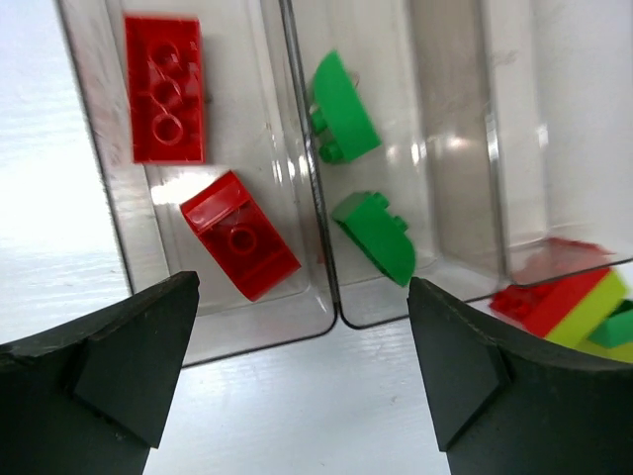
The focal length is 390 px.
Q1. Which object has less sideways clearance from the picture's right border, the red-on-yellow-green brick at (607, 294) or the red lego at (223, 215)?
a) the red-on-yellow-green brick b) the red lego
A1. a

Q2. On a slide of this picture viewed from its reverse side, which way from the green lego at (361, 215) is the red lego at (223, 215), right or left?
a) right b) left
A2. a

Q3. Moving the red-on-yellow-green brick at (607, 294) away from the photo's centre by pulling: which side is the puller on, right or left?
a) right b) left
A3. a

